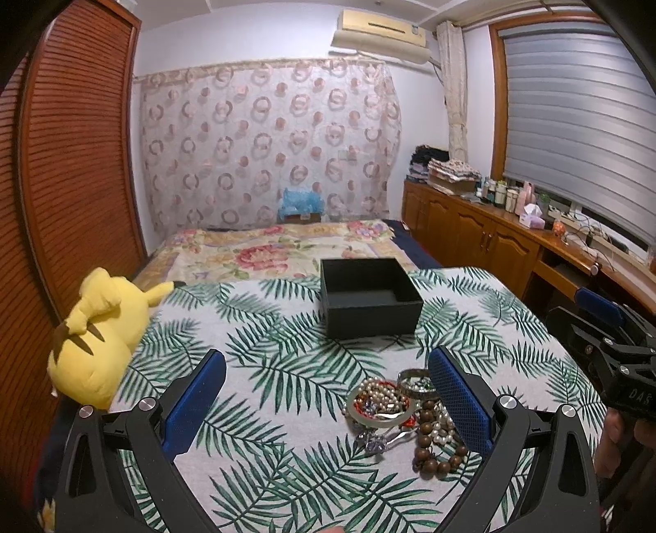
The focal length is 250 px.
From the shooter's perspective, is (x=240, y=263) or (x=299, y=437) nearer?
(x=299, y=437)

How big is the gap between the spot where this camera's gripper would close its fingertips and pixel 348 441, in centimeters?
15.1

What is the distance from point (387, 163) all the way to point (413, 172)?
0.273 metres

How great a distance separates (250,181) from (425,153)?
1.550 meters

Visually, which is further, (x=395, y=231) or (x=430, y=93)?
(x=430, y=93)

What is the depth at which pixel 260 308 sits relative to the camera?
0.389 meters

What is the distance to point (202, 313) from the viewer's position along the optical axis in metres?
0.371

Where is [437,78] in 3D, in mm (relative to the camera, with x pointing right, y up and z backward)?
(1092, 2004, -1742)

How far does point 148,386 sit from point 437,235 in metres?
2.032

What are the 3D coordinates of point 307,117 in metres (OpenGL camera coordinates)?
(-0.172, 1.360, -1.805)

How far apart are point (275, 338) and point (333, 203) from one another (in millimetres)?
2026

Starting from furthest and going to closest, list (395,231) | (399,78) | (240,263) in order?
(399,78) → (395,231) → (240,263)

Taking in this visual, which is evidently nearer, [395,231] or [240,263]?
[240,263]

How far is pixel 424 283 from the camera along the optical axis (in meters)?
0.459

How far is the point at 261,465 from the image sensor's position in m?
0.184

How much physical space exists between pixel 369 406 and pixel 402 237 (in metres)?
1.369

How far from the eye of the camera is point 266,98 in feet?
5.384

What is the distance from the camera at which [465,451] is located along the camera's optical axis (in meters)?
0.179

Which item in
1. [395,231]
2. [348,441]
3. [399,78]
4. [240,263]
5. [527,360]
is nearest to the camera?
[348,441]

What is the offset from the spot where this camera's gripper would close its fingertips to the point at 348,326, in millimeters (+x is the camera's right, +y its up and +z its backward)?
(27, -27, -192)

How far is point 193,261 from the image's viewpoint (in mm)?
1130

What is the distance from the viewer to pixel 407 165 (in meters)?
2.168

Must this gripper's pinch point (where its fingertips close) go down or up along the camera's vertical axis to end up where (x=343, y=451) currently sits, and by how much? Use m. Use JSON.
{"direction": "down", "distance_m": 0.131}

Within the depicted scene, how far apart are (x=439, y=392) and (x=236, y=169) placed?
2.193 metres

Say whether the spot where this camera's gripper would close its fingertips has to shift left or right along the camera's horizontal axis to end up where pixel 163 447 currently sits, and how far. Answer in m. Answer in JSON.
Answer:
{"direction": "left", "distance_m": 0.049}

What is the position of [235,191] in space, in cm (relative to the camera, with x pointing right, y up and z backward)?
(-79.1, 75.5, -197.3)

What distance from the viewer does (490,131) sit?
1479mm
